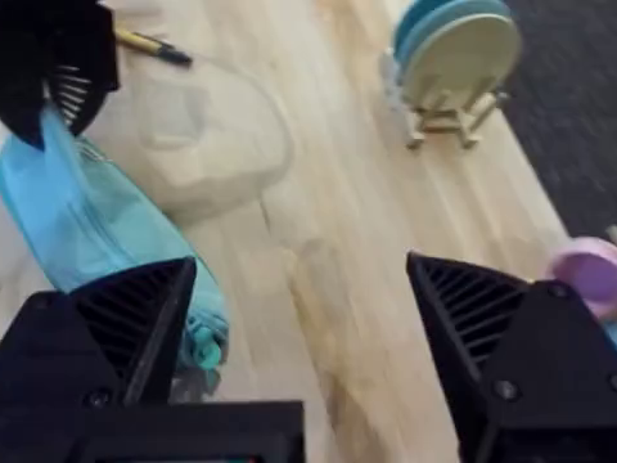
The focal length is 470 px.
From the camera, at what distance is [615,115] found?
6.750ft

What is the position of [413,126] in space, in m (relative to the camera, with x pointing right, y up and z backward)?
(0.108, 0.109, -0.490)

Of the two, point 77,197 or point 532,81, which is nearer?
point 77,197

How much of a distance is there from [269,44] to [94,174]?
0.892 ft

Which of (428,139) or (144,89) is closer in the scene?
(144,89)

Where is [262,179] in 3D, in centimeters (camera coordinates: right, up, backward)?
(-4.3, 4.9, -43.6)

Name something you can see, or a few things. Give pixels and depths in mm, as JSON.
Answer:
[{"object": "pen", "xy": [153, 46], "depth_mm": 455}, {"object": "bag", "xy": [99, 238], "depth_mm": 286}]

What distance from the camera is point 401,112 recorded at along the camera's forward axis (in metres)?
0.504

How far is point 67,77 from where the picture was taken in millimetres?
304

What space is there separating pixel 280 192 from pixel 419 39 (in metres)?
0.196

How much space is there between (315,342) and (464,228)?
0.198m

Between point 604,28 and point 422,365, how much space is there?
8.520ft

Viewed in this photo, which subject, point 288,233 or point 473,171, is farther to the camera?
point 473,171

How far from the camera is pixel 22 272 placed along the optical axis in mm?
349

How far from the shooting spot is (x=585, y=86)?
6.844 feet

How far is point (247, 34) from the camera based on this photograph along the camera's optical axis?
0.505 metres

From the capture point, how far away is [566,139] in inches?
75.28

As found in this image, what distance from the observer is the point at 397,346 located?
0.404m
